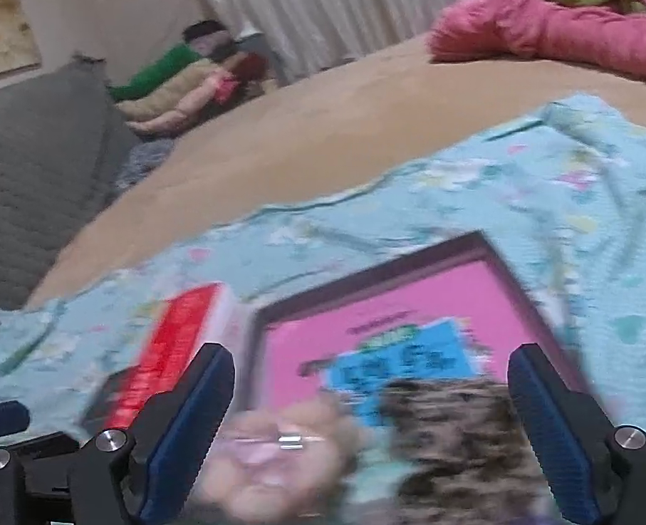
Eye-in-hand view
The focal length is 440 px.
Tell me the distance from the viewpoint to point (456,94). [centimetres]
79.6 centimetres

what depth is point (353,174) at
[centimetres]
67.4 centimetres

Looking at this photo, what's the depth of point (404,59) (centimetres)?
129.4 centimetres

